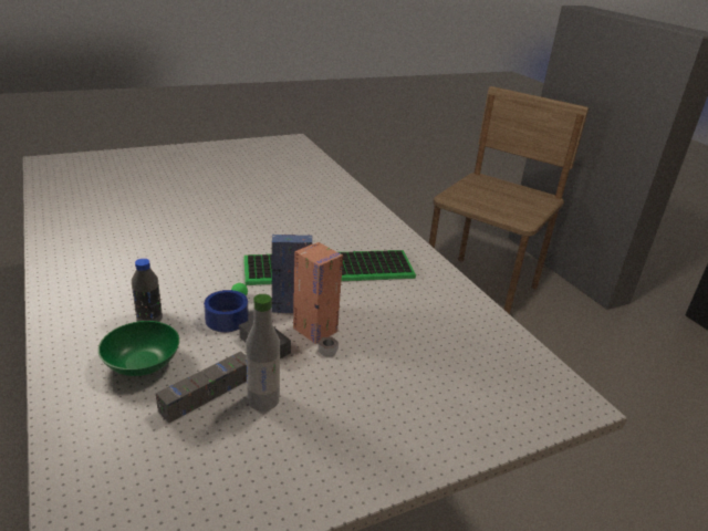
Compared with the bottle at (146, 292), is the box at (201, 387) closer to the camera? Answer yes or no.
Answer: Yes
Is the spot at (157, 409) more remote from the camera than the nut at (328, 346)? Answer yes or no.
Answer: No
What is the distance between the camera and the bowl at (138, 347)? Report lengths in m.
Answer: 1.22
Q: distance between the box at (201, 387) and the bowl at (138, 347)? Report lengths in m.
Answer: 0.22
